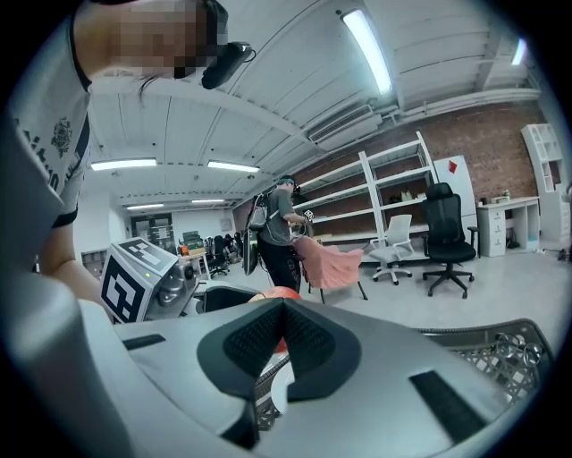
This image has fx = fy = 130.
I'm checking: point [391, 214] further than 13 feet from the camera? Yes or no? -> no
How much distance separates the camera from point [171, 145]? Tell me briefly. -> Looking through the camera, point [171, 145] is about 5.2 feet away.
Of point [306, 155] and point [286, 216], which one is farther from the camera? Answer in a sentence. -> As for point [286, 216] and point [306, 155], the farther away is point [306, 155].
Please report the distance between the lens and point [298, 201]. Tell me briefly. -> Point [298, 201] sits 9.0 feet from the camera.
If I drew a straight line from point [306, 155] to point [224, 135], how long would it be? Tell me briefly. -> The distance separating point [306, 155] and point [224, 135] is roughly 6.1 feet.
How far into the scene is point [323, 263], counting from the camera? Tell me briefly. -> The photo places point [323, 263] at a depth of 3.7 feet.
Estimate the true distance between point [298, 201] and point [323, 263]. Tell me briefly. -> The Euclidean distance from point [298, 201] to point [323, 263] measures 6.1 feet.
